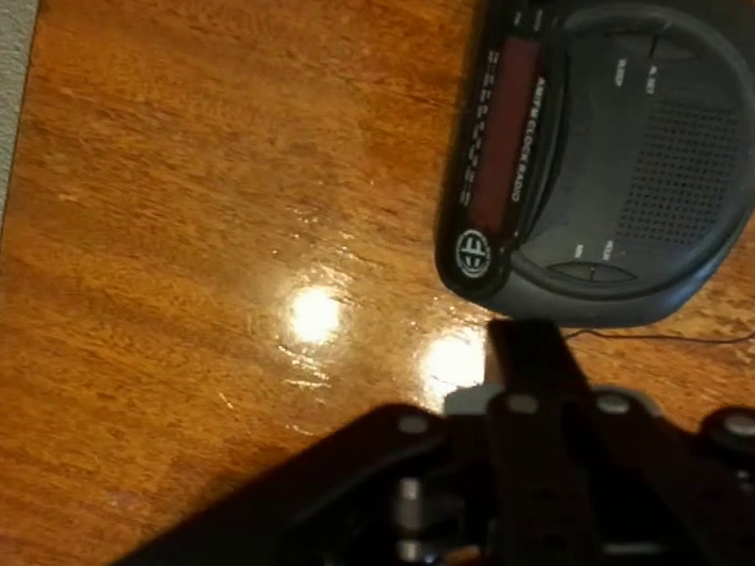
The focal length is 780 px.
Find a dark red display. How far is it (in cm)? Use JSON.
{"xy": [504, 123], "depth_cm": 28.6}
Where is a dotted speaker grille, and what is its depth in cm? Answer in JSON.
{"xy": [690, 151], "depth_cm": 26.8}
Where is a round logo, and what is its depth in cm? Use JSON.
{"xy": [471, 245], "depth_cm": 30.5}
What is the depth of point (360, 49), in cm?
30.8
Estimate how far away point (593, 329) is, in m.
0.343
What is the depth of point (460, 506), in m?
0.124
